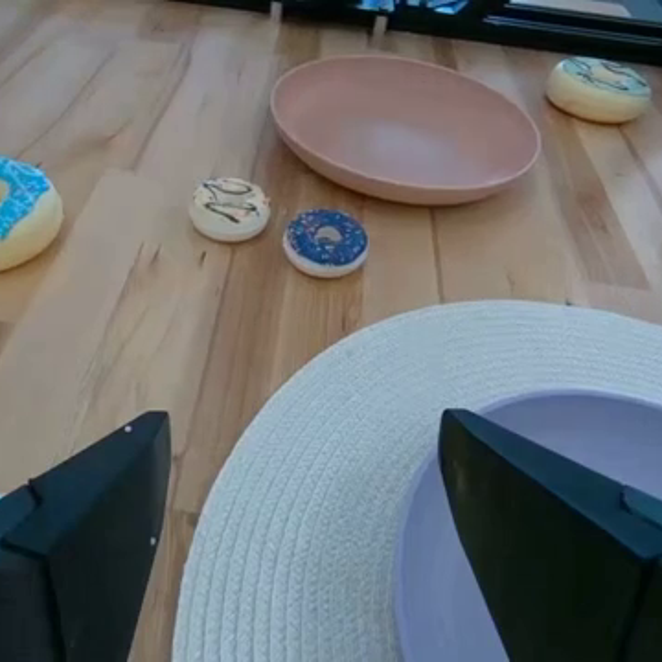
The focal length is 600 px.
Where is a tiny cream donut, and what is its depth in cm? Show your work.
Location: (596, 89)
Edges: (548, 78), (648, 103)
Span in the image = √((648 - 548)² + (103 - 78)²) = 103 px
Physical span ≈ 8.1 cm
Distance = focal length · physical span / span in the image = 600 · 8.1 / 103 = 47.2 cm
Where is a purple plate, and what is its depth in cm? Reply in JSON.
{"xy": [646, 444], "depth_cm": 25.7}
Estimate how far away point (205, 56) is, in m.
0.527
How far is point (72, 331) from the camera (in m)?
0.296
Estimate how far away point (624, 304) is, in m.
0.343
